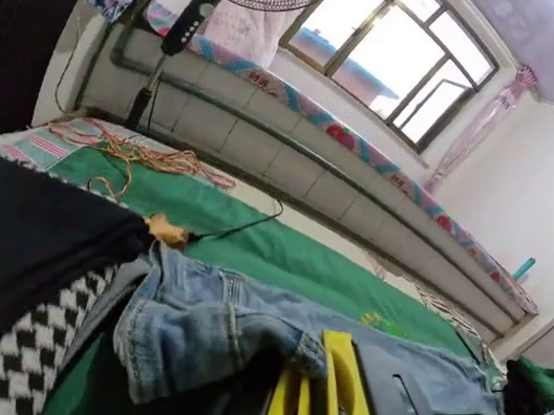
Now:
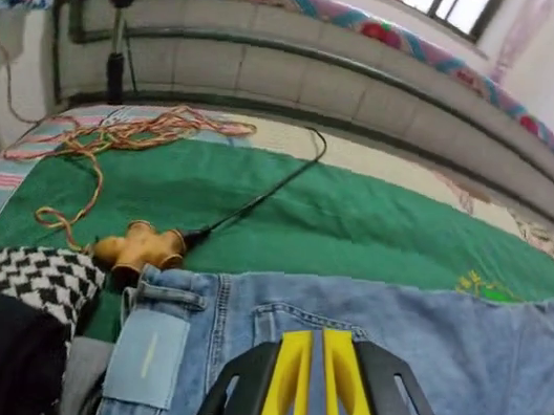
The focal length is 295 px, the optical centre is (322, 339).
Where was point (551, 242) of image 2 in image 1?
[450, 314]
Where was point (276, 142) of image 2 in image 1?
[248, 197]
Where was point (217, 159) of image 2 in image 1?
[209, 196]
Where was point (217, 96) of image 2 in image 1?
[204, 151]
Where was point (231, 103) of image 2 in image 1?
[213, 161]
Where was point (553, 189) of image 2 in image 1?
[459, 277]
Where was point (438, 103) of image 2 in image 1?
[372, 196]
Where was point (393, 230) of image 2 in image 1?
[321, 273]
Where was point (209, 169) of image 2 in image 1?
[204, 201]
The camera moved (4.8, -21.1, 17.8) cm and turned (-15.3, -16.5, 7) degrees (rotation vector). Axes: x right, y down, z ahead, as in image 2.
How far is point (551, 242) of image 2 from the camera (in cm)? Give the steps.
In image 1: (450, 314)
Lens distortion: too large to triangulate
Depth: about 112.0 cm
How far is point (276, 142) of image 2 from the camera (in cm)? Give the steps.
In image 1: (248, 197)
Lens distortion: too large to triangulate
Depth: about 69.0 cm
